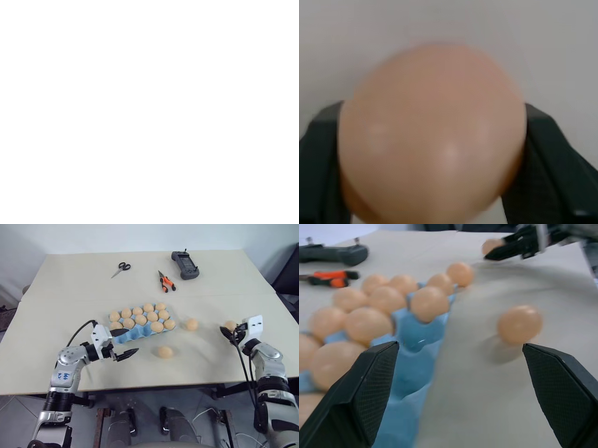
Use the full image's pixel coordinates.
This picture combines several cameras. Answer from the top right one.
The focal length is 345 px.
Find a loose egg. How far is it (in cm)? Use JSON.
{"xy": [432, 138], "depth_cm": 6.2}
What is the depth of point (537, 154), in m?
0.066
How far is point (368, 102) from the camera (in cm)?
6.8
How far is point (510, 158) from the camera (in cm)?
6.9
